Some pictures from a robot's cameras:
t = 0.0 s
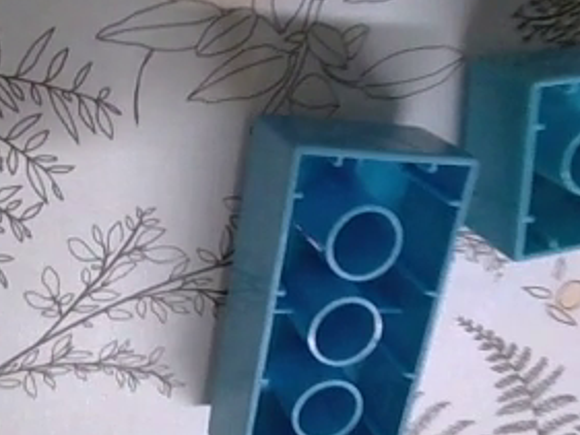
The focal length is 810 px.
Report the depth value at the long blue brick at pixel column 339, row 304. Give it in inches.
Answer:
5.1
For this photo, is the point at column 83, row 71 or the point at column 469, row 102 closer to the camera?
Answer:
point at column 83, row 71
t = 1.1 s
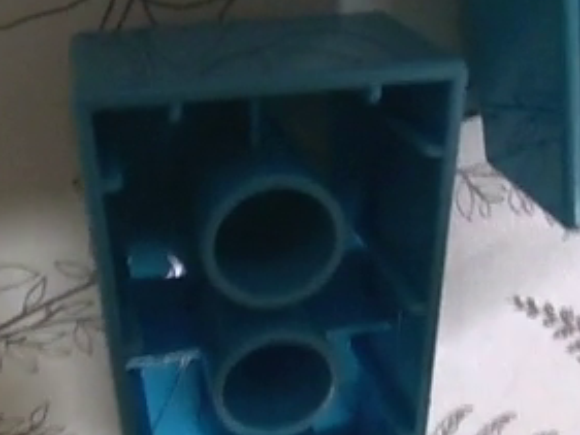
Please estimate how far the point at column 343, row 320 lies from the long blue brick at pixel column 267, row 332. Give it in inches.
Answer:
0.4
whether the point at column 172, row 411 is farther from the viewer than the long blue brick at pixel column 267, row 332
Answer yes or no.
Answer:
Yes.
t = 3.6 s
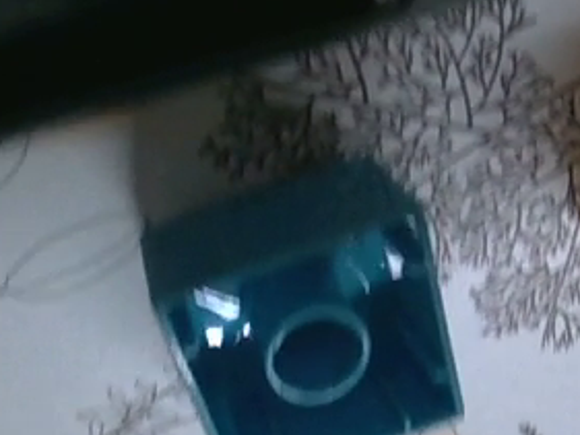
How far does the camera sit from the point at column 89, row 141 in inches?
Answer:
4.0
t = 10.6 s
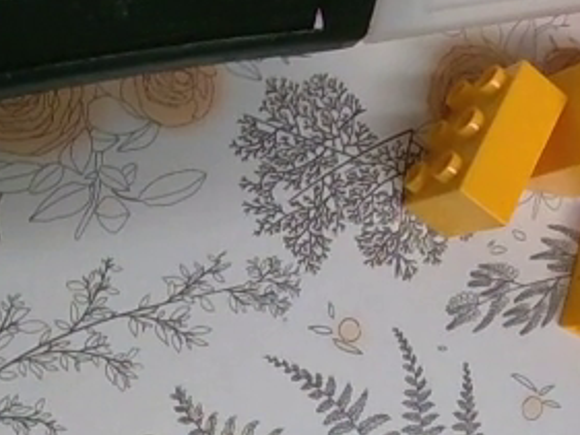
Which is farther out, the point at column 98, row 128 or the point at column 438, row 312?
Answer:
point at column 438, row 312
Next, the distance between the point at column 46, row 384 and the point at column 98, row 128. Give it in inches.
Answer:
2.8
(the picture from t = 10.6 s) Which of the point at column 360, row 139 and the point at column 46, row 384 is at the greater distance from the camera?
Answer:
point at column 360, row 139
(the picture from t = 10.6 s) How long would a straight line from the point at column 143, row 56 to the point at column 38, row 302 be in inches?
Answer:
2.7
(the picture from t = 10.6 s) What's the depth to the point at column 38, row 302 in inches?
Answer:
8.2
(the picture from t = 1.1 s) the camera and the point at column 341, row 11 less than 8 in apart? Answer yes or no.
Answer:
Yes.
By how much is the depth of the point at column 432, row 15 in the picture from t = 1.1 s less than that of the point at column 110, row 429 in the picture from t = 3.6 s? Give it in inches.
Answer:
1.1
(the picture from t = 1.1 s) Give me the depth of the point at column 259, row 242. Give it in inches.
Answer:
3.0
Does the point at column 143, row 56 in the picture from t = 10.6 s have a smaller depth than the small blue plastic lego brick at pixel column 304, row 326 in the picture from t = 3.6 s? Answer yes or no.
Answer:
No.
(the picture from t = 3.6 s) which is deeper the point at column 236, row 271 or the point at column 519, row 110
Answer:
point at column 519, row 110
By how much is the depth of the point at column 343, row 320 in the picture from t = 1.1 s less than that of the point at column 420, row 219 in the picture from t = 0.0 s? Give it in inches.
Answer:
2.2
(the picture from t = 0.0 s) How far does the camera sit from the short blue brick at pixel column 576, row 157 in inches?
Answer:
5.7
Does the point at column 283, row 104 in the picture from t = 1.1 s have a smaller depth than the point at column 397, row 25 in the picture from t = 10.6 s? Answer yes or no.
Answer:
Yes.
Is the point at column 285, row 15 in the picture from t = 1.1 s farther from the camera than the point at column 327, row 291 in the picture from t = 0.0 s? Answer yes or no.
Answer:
No.
